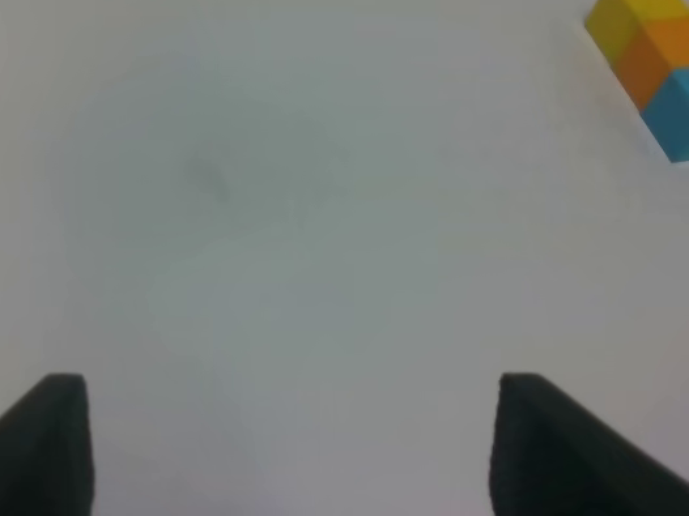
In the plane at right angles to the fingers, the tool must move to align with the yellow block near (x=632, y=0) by 8.2 inches right and 0.1 inches up.
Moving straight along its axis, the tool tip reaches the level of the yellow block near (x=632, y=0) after 15.0 inches.
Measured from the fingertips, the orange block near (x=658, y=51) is 16.3 inches away.
